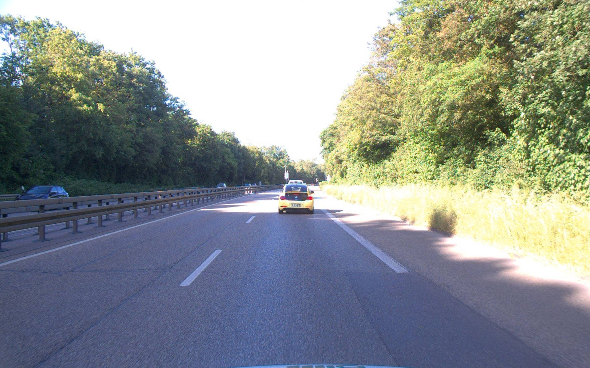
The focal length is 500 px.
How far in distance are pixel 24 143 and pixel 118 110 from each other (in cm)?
2308

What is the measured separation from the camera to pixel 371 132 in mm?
39375

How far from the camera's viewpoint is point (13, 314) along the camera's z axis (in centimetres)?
554

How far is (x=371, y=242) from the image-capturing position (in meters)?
13.1

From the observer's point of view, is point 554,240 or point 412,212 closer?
point 554,240

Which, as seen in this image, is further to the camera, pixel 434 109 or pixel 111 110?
pixel 111 110

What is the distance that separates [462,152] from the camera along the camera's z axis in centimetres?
2564

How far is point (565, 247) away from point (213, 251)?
706cm

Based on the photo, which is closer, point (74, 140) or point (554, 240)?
point (554, 240)

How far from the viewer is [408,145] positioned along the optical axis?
119ft

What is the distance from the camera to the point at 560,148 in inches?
598

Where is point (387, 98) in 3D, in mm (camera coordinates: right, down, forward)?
(6700, -5975, 37819)

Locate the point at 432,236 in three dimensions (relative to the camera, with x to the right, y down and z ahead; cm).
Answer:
(393, 158, 1472)

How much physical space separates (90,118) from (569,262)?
50.0 m

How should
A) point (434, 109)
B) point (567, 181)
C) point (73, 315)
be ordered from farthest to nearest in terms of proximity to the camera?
1. point (434, 109)
2. point (567, 181)
3. point (73, 315)

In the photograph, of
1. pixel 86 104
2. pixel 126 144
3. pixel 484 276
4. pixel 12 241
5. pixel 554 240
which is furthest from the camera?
pixel 126 144

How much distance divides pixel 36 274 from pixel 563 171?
13499 millimetres

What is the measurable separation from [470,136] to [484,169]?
315cm

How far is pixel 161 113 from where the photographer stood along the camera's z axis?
3149 inches

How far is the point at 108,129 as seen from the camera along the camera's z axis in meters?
55.7

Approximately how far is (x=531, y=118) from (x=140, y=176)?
216 ft

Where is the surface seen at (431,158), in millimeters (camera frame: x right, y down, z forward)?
(7962, -1295, 30003)

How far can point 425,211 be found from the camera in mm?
18938
